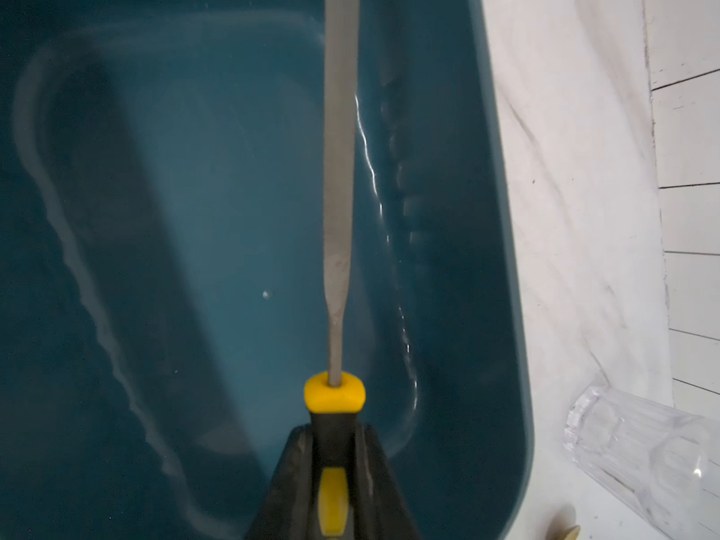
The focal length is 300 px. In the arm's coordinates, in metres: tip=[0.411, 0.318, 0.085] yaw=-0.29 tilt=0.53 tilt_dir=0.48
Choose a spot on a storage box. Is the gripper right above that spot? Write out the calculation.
Storage box: pixel (504, 234)
Going straight down, the gripper lands at: (288, 365)
Gap right in the image ≈ 0.062 m
Gap up in the image ≈ 0.061 m
Image right, in the arm's axes = (cos(yaw), sin(yaw)) = (cos(-0.29), sin(-0.29)) = (0.958, -0.286)
Image up, in the arm's axes = (-sin(yaw), cos(yaw)) = (0.286, 0.958)
Move = gap right × image right + gap up × image up = 0.062 × (0.958, -0.286) + 0.061 × (0.286, 0.958) = (0.077, 0.041) m
New position = tip + move = (0.411, 0.318) + (0.077, 0.041) = (0.488, 0.359) m
Length of the move = √(0.077² + 0.041²) = 0.087 m
Lined up (within 0.02 m)? 0.087 ≥ 0.02, so no
